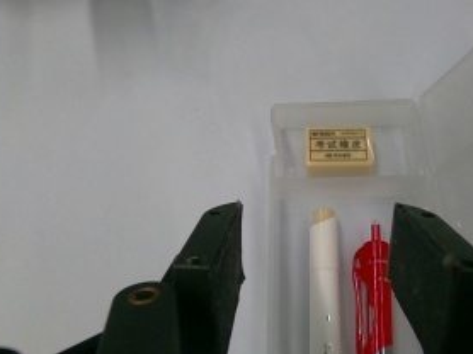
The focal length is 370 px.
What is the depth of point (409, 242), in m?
0.09
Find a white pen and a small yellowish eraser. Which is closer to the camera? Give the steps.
White pen: at (324, 322), depth ≈ 15.2 cm
Small yellowish eraser: at (339, 147), depth ≈ 17.9 cm
Depths: 15.2 < 17.9
Closer to the camera: white pen
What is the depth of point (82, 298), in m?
0.17
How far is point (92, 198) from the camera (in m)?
0.19
